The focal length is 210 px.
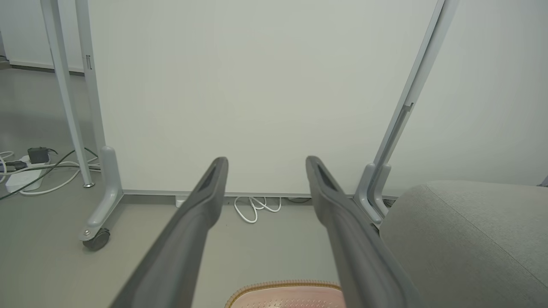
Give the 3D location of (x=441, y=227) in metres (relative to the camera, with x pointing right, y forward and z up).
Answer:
(0.389, 0.473, -0.186)

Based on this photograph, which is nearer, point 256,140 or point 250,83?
point 250,83

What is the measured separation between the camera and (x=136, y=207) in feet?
2.484

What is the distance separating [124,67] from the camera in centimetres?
55.8

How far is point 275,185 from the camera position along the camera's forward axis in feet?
2.723

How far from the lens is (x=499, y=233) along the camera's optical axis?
0.394 metres

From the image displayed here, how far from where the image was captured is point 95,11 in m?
0.490

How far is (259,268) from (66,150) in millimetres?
1080

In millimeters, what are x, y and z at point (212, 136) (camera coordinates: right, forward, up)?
(-203, 691, 38)

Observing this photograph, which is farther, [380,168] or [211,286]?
[380,168]

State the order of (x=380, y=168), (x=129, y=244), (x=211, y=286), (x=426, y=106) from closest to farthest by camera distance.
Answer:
(x=211, y=286) < (x=129, y=244) < (x=426, y=106) < (x=380, y=168)

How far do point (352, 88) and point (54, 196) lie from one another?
114.8cm

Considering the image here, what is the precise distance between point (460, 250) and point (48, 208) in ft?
3.969

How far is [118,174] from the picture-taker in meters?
0.693

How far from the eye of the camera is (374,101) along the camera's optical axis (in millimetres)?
737

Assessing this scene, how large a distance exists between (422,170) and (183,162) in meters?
1.006

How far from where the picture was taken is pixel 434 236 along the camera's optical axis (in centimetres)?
48.1

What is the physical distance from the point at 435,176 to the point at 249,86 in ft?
3.085

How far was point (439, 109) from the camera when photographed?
791mm

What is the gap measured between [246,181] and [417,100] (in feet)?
2.320

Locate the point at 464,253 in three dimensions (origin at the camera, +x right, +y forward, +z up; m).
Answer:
(0.395, 0.415, -0.218)

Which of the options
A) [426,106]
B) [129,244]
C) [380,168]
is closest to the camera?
[129,244]

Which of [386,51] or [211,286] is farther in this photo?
[386,51]
